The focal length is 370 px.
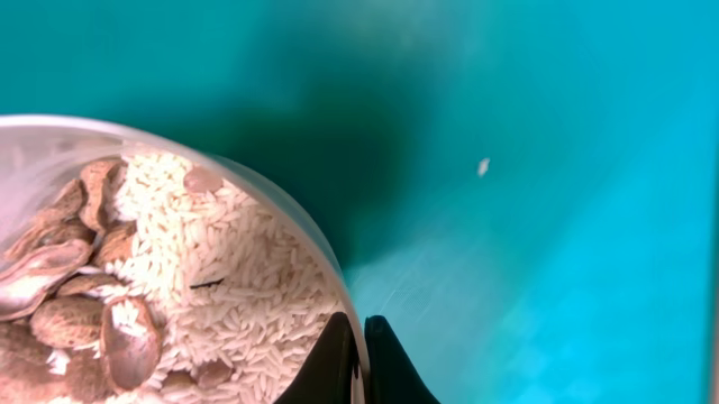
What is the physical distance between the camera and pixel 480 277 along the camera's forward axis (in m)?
0.12

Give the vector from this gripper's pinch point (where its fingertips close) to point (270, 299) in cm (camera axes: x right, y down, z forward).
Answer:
(-2.6, -0.5, 1.4)

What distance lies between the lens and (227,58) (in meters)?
0.10

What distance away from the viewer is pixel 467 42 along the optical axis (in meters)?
0.10

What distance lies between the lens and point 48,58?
9.9 centimetres

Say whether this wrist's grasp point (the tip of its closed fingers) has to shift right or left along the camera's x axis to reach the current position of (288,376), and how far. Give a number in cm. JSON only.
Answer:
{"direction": "left", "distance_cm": 2.2}

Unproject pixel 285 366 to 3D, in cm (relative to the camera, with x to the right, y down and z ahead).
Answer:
(-2.3, 5.1, 11.2)

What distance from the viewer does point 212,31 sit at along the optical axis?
0.10 meters

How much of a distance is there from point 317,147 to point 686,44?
0.10 meters

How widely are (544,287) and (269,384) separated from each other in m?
0.09

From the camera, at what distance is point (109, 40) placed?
0.322 feet

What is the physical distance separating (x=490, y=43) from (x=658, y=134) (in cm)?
5.7

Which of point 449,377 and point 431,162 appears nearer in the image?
point 431,162

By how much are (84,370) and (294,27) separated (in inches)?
4.69

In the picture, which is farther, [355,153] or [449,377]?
[449,377]

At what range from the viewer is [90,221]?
105 millimetres

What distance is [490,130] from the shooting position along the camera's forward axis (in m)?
0.10

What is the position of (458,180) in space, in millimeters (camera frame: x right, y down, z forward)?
(29, -7, 109)

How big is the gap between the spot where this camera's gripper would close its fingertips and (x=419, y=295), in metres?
0.03

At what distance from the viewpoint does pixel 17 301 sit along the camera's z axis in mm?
106

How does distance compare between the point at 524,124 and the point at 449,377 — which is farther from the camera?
the point at 449,377

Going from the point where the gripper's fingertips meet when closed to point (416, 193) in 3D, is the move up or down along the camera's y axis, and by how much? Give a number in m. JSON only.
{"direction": "up", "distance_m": 0.036}

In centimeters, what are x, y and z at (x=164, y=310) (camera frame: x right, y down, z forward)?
(-6.0, 3.3, 11.0)

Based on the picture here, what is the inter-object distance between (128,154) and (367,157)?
0.222 feet
